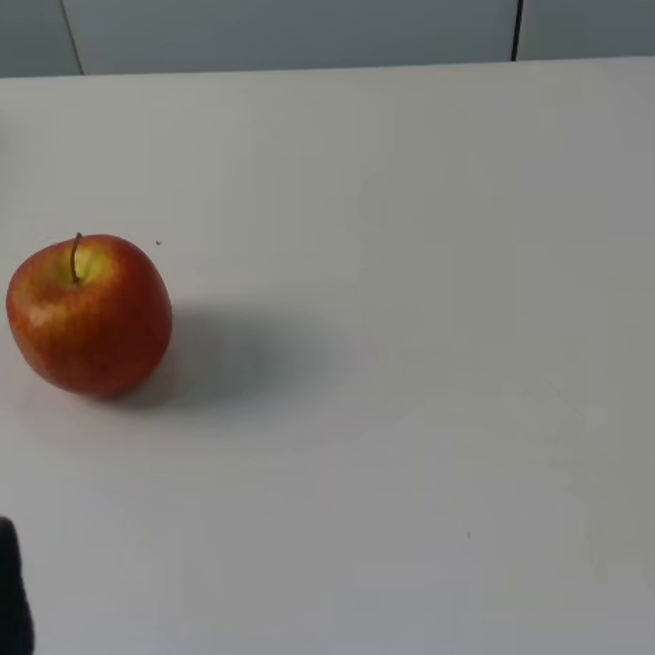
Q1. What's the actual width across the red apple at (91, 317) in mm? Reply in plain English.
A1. It measures about 77 mm.

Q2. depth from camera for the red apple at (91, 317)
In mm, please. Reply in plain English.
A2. The depth is 418 mm.

